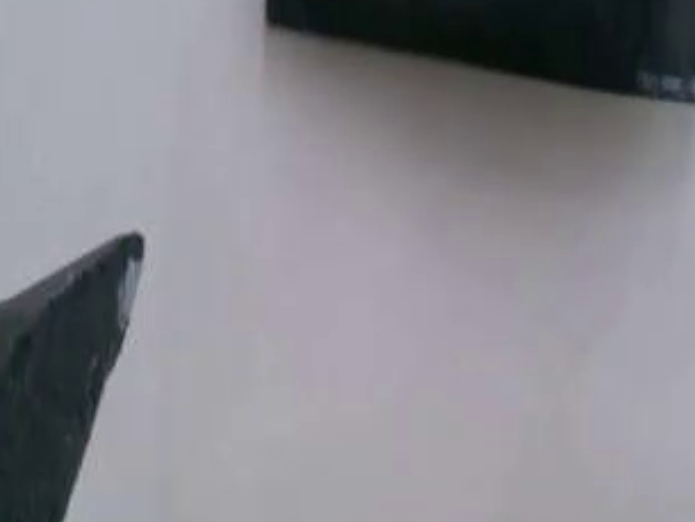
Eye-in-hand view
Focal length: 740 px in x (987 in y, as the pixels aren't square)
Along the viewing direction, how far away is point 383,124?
0.487 metres, roughly.
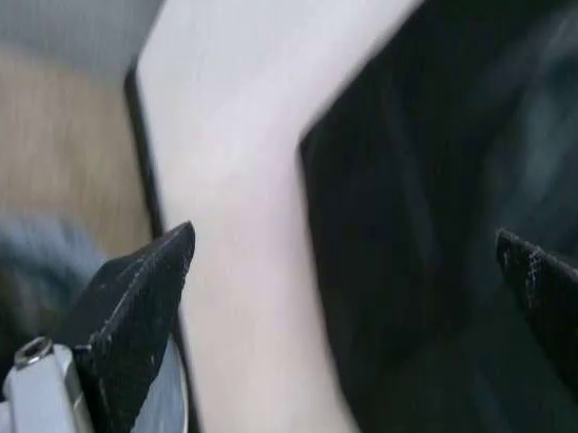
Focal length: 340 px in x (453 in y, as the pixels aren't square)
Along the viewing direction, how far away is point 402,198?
0.291 metres, roughly.
